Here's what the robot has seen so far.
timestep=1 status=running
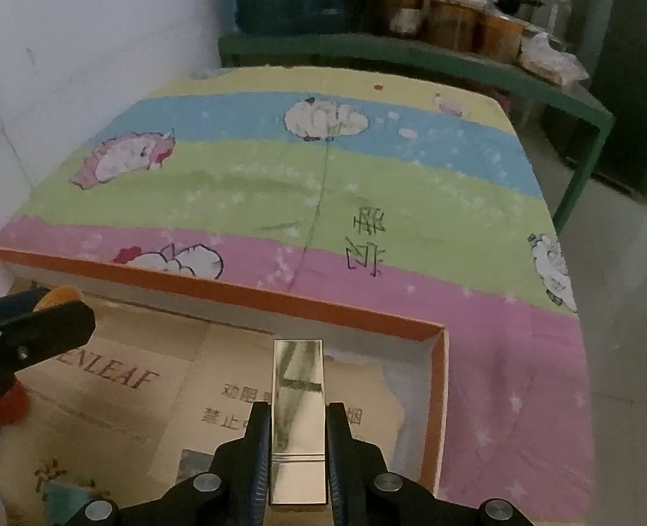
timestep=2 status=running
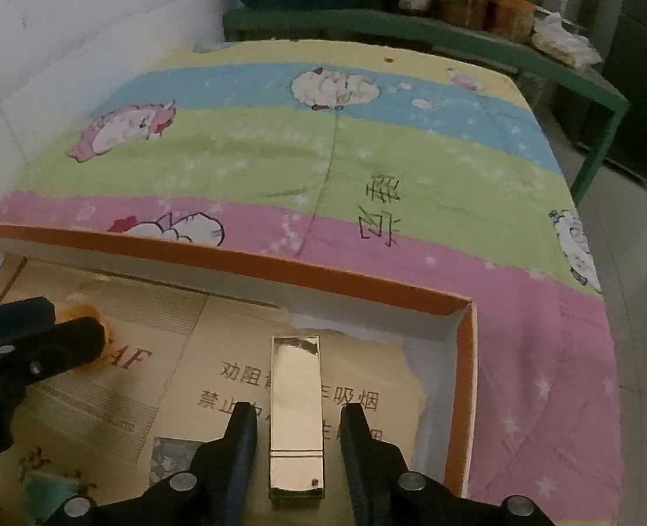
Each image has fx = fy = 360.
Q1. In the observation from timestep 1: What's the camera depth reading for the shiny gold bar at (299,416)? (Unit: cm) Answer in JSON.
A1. {"answer_cm": 10.7}

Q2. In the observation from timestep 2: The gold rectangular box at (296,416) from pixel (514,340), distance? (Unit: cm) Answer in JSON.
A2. {"answer_cm": 11.2}

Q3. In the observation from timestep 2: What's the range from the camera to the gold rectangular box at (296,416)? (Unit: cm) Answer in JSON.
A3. {"answer_cm": 11.0}

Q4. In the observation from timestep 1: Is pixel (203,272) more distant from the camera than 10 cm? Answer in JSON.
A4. {"answer": true}

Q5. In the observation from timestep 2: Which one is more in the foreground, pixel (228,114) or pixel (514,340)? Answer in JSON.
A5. {"answer": "pixel (514,340)"}

